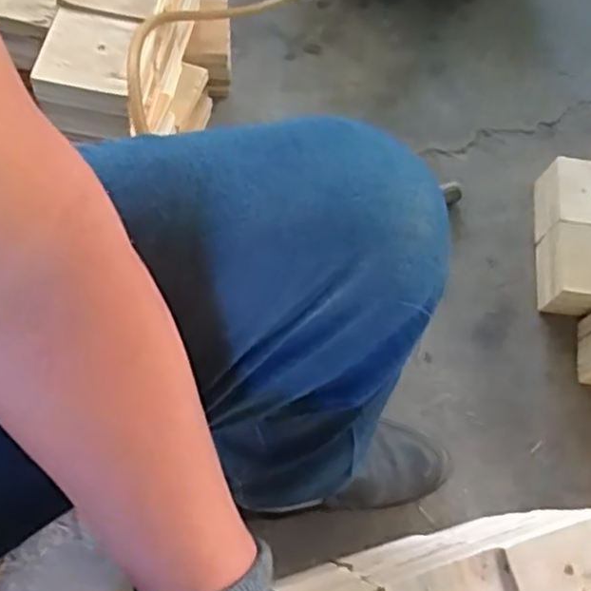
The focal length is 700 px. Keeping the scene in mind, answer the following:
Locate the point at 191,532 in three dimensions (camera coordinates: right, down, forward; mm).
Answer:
(-50, 115, 342)

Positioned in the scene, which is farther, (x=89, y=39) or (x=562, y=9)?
(x=562, y=9)

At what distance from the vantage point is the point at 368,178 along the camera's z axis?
1.153ft

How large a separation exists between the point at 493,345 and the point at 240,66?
54.6 centimetres

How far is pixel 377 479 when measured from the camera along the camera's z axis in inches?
29.94

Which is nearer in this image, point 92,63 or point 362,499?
point 92,63

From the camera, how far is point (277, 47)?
3.353 feet

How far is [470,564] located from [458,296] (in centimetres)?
45.6

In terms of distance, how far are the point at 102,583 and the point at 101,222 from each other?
0.570 m

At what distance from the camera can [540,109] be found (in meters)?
1.028

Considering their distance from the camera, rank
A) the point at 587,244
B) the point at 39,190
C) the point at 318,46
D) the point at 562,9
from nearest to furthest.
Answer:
the point at 39,190 → the point at 587,244 → the point at 318,46 → the point at 562,9

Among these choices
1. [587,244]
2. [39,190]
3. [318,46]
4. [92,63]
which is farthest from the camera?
[318,46]

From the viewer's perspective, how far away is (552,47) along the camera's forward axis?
42.48 inches

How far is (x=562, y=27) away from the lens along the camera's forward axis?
3.599 feet

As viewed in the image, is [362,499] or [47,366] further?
[362,499]

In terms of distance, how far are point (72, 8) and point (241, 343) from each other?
1.488 ft

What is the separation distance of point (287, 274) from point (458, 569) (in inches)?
10.63

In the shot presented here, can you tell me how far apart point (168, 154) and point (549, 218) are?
66.0 cm

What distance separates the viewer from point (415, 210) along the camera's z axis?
36.2 cm

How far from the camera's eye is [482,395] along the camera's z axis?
865 millimetres

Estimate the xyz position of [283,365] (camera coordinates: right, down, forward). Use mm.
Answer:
(-6, 38, 383)

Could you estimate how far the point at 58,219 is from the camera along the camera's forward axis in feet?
0.922

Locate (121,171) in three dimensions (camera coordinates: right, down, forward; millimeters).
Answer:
(-93, -66, 375)
